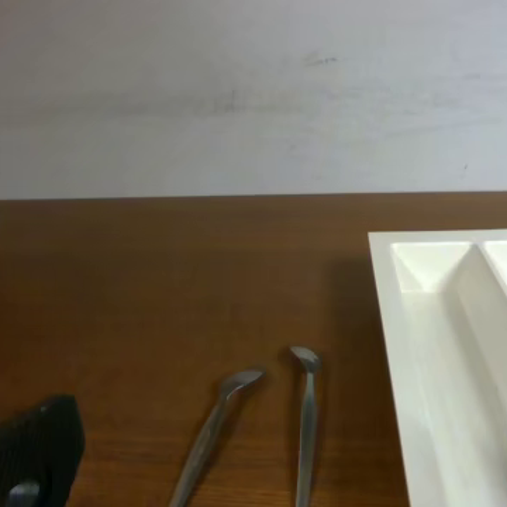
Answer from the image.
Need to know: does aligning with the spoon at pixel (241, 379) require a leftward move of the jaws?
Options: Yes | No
Yes
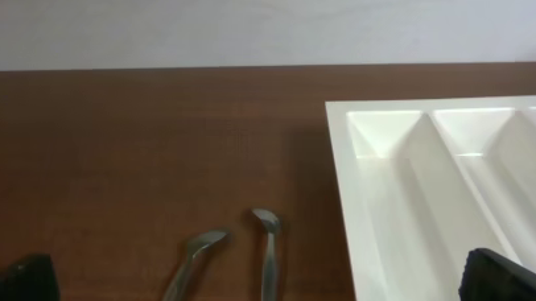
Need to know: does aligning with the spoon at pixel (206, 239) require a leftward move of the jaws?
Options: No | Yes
Yes
